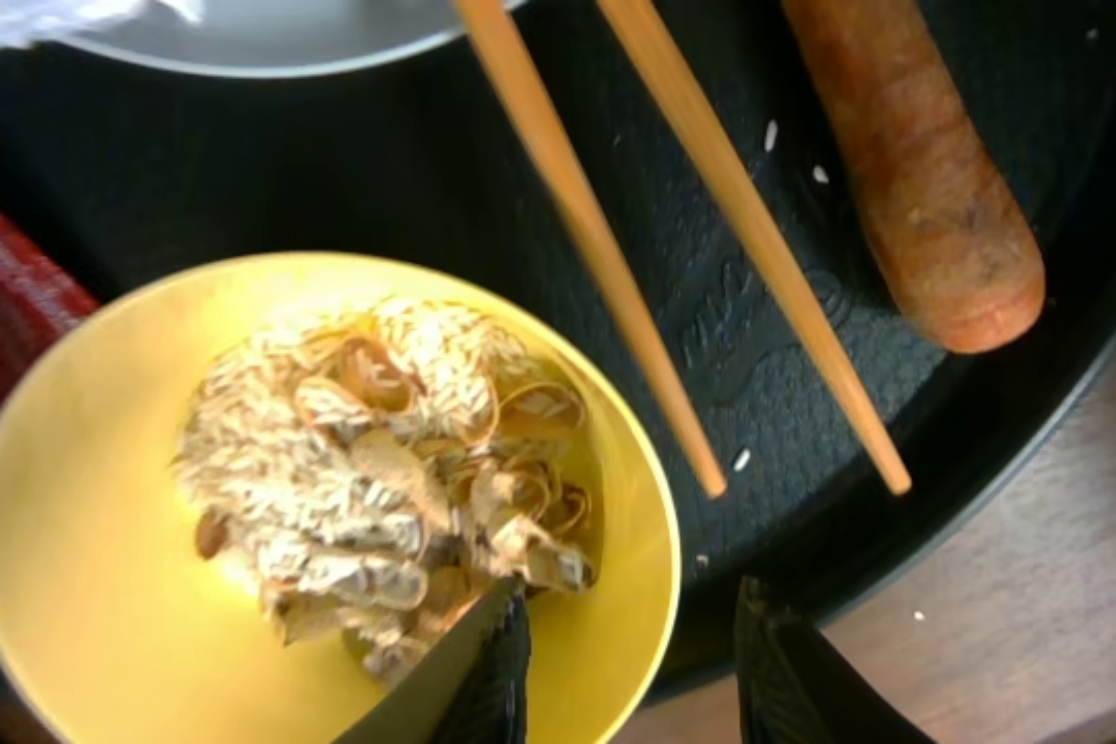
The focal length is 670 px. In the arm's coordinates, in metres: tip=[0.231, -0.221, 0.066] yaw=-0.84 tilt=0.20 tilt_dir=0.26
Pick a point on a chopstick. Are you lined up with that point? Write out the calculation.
Chopstick: pixel (497, 40)
Going straight down, the gripper lands at: (610, 456)
Gap right in the image ≈ -0.021 m
Gap up in the image ≈ 0.083 m
Image right, in the arm's axes = (cos(yaw), sin(yaw)) = (cos(-0.84), sin(-0.84)) = (0.667, -0.745)
Image up, in the arm's axes = (-sin(yaw), cos(yaw)) = (0.745, 0.667)
Move = gap right * image right + gap up * image up = -0.021 * (0.667, -0.745) + 0.083 * (0.745, 0.667) = (0.048, 0.071) m
Target = tip + move = (0.231, -0.221) + (0.048, 0.071) = (0.279, -0.150) m
Length of the move = sqrt(0.048^2 + 0.071^2) = 0.086 m
Lined up (within 0.02 m)? 0.086 >= 0.02, so no
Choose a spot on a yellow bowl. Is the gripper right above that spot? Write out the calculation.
Yellow bowl: pixel (143, 658)
Going straight down, the gripper lands at: (610, 456)
Gap right in the image ≈ -0.095 m
Gap up in the image ≈ -0.034 m
Image right, in the arm's axes = (cos(yaw), sin(yaw)) = (cos(-0.84), sin(-0.84)) = (0.667, -0.745)
Image up, in the arm's axes = (-sin(yaw), cos(yaw)) = (0.745, 0.667)
Move = gap right * image right + gap up * image up = -0.095 * (0.667, -0.745) + (-0.034) * (0.745, 0.667) = (-0.089, 0.048) m
Target = tip + move = (0.231, -0.221) + (-0.089, 0.048) = (0.142, -0.173) m
Length of the move = sqrt((-0.089)^2 + 0.048^2) = 0.101 m
Lined up (within 0.02 m)? 0.101 >= 0.02, so no
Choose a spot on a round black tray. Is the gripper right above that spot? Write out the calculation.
Round black tray: pixel (162, 172)
Going straight down, the gripper lands at: (610, 456)
Gap right in the image ≈ -0.094 m
Gap up in the image ≈ 0.060 m
Image right, in the arm's axes = (cos(yaw), sin(yaw)) = (cos(-0.84), sin(-0.84)) = (0.667, -0.745)
Image up, in the arm's axes = (-sin(yaw), cos(yaw)) = (0.745, 0.667)
Move = gap right * image right + gap up * image up = -0.094 * (0.667, -0.745) + 0.060 * (0.745, 0.667) = (-0.018, 0.110) m
Target = tip + move = (0.231, -0.221) + (-0.018, 0.110) = (0.213, -0.111) m
Length of the move = sqrt((-0.018)^2 + 0.110^2) = 0.111 m
Lined up (within 0.02 m)? 0.111 >= 0.02, so no
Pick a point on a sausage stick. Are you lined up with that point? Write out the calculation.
Sausage stick: pixel (951, 240)
Going straight down, the gripper lands at: (610, 456)
Gap right in the image ≈ 0.069 m
Gap up in the image ≈ 0.048 m
Image right, in the arm's axes = (cos(yaw), sin(yaw)) = (cos(-0.84), sin(-0.84)) = (0.667, -0.745)
Image up, in the arm's axes = (-sin(yaw), cos(yaw)) = (0.745, 0.667)
Move = gap right * image right + gap up * image up = 0.069 * (0.667, -0.745) + 0.048 * (0.745, 0.667) = (0.082, -0.019) m
Target = tip + move = (0.231, -0.221) + (0.082, -0.019) = (0.313, -0.240) m
Length of the move = sqrt(0.082^2 + (-0.019)^2) = 0.084 m
Lined up (within 0.02 m)? 0.084 >= 0.02, so no
